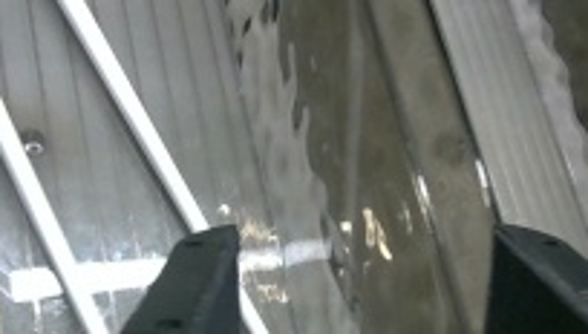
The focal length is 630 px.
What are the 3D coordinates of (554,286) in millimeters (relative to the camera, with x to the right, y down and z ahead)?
(35, 16, 80)

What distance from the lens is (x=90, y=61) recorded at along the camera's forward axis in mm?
208

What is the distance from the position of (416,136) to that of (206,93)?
84mm

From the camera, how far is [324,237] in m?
0.192

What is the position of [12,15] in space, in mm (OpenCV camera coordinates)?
(-87, -46, 202)

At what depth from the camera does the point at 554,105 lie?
0.325 m

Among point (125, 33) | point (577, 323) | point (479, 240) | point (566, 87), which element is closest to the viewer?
point (577, 323)

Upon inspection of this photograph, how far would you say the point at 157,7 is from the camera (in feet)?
0.753

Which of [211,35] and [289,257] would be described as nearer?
[289,257]

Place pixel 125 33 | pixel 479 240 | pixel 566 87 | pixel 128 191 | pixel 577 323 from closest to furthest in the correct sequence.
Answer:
pixel 577 323
pixel 479 240
pixel 128 191
pixel 125 33
pixel 566 87

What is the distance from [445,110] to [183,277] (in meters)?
0.107

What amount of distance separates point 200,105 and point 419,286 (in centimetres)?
10.6

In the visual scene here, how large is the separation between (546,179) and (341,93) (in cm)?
16.3

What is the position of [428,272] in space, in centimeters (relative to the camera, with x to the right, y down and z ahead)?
(3.3, 2.6, 15.2)

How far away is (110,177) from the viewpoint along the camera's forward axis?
0.196 m

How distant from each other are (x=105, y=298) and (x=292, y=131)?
0.078 m

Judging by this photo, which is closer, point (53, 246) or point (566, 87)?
point (53, 246)

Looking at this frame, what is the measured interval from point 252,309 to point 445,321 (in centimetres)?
7.3

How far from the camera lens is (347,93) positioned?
180 mm

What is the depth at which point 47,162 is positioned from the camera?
7.41 inches

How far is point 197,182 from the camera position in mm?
209

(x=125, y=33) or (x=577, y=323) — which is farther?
(x=125, y=33)

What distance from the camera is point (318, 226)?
0.636 ft
